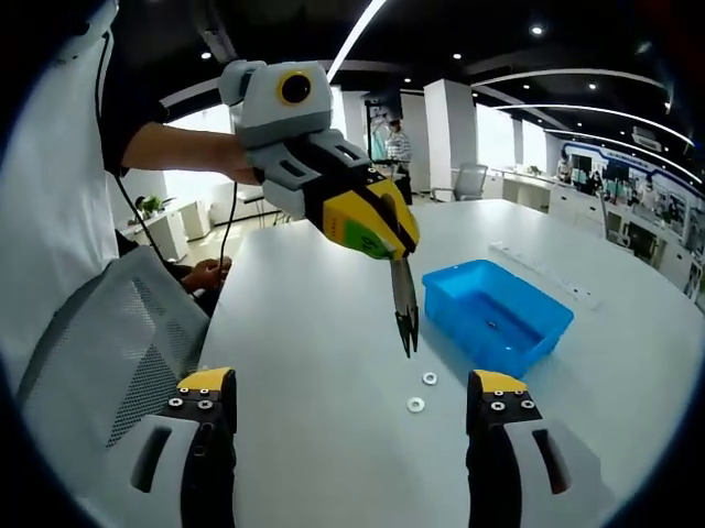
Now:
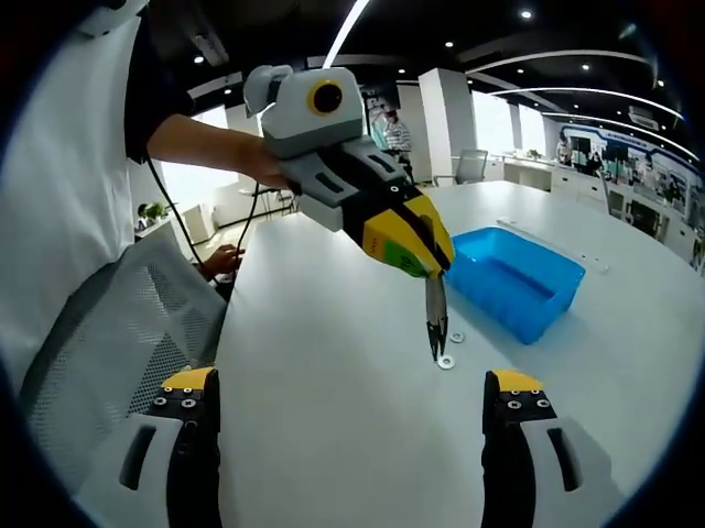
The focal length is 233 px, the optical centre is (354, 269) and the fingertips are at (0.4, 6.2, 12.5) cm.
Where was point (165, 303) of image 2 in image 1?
[151, 316]
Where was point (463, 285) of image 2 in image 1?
[444, 321]
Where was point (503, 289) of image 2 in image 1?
[485, 331]
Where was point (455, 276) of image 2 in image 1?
[436, 312]
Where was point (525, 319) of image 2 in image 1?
[505, 364]
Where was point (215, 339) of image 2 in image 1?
[196, 355]
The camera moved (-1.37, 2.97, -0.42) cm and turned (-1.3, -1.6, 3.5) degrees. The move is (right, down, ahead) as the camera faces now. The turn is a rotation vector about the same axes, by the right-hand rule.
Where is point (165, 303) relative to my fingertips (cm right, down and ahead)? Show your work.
In image 1: (151, 316)
Lens distortion: too large to triangulate
Depth ≈ 21.1 cm
Right of the camera ≈ -22.7 cm
Down from the camera ≈ 4.1 cm
Offset = (right, down, depth) − fingertips = (-22.7, 4.1, 21.1) − (0.4, 6.2, 12.5) = (-23.1, -2.1, 8.6) cm
Is that point where the fingertips would close? no
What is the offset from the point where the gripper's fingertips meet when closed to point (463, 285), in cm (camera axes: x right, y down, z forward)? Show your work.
In image 1: (444, 321)
Lens distortion: too large to triangulate
Depth ≈ 25.5 cm
Right of the camera ≈ 13.0 cm
Down from the camera ≈ 1.9 cm
Offset = (right, down, depth) − fingertips = (13.0, 1.9, 25.5) − (0.4, 6.2, 12.5) = (12.6, -4.3, 13.0) cm
Is that point where the fingertips would close? no
